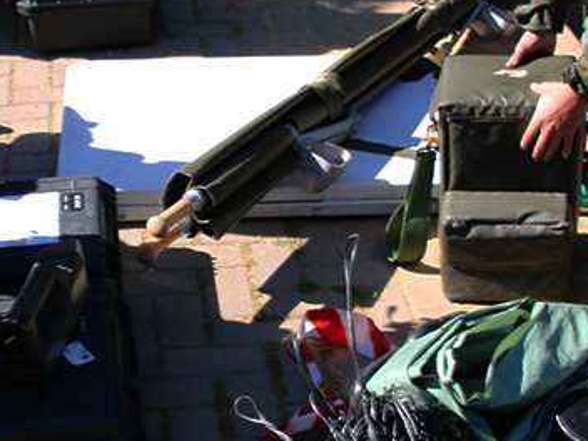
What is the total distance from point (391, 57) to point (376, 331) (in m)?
1.17

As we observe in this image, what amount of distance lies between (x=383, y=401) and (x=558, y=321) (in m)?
0.52

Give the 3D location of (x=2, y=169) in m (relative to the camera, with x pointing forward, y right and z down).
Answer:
(4.22, -1.03, -0.18)

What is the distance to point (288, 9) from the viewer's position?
534 centimetres

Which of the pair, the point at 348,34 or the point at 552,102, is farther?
the point at 348,34

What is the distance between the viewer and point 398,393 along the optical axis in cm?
225

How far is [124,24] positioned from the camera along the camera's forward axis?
16.2 ft

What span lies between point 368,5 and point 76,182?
224cm

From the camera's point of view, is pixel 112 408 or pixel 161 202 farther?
pixel 161 202

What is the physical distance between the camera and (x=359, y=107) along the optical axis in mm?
4227

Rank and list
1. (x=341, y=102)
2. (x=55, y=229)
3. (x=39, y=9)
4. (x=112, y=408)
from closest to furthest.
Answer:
(x=112, y=408), (x=55, y=229), (x=341, y=102), (x=39, y=9)

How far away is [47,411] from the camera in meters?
2.75

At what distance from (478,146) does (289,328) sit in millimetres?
759

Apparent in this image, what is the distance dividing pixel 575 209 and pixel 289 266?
90 cm

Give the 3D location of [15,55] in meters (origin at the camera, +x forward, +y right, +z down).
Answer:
(4.98, -1.17, -0.69)

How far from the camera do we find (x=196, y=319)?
3.54m

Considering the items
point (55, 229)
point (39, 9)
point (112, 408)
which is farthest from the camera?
point (39, 9)

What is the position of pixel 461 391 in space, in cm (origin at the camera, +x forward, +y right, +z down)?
(232, 32, 33)

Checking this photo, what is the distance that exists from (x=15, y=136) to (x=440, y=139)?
5.69ft

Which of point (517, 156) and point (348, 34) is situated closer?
point (517, 156)

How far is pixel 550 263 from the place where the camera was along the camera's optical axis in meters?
3.47

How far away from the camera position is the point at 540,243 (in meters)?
3.41

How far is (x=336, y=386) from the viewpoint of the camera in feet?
10.4
